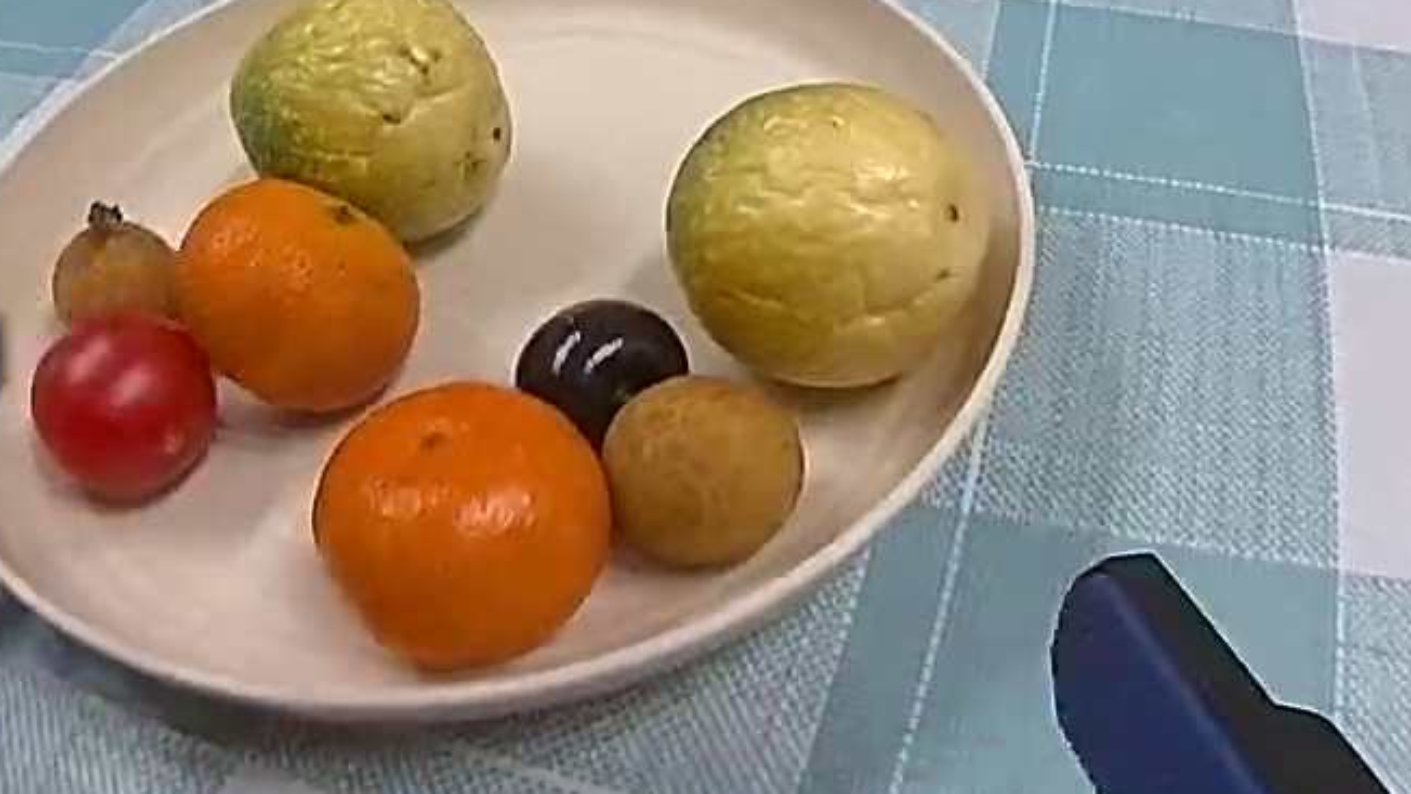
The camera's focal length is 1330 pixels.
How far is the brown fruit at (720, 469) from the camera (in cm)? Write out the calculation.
Physical size ≈ 3.0 cm
Edge pixels: (609, 491), (804, 453)
Size in pixels = √((804 - 609)² + (491 - 453)²) = 199 px
Depth = focal length × physical size / size in pixels = 1330 × 3.0 / 199 = 20.1 cm
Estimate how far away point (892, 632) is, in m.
0.193
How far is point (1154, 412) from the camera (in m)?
0.216
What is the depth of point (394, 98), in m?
0.246
